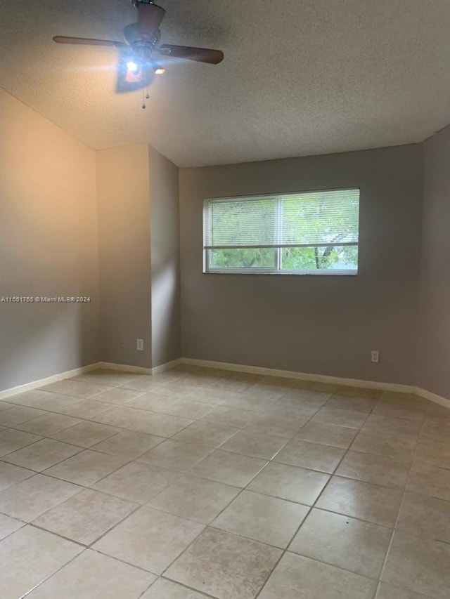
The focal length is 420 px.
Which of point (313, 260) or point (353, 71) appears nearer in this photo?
point (353, 71)

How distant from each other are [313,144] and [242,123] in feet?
2.34

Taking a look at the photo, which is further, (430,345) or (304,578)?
(430,345)

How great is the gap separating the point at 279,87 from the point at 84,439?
2.89 m

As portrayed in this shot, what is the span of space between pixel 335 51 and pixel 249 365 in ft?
10.1

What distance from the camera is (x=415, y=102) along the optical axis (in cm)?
312

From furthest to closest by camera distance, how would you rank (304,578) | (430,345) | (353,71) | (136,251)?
1. (136,251)
2. (430,345)
3. (353,71)
4. (304,578)

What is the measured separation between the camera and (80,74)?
321 cm

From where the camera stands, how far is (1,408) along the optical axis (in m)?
3.50

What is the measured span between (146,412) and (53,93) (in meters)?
2.77

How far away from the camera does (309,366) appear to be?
4340mm

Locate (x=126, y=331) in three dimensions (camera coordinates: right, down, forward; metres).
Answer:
(-1.09, 0.35, 4.62)

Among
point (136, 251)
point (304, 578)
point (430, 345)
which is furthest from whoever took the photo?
point (136, 251)

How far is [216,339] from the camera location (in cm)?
479

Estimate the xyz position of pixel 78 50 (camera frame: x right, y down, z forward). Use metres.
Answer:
(-1.03, -1.75, 2.94)

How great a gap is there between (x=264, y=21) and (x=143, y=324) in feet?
9.84

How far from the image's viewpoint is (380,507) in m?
2.10

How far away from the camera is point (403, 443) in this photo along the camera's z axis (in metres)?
2.83

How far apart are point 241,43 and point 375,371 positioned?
3014 millimetres

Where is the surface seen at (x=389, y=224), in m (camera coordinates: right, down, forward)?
(1.51, -0.69, 3.87)

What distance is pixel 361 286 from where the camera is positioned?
4027 millimetres

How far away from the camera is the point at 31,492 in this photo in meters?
2.22

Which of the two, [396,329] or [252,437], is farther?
[396,329]
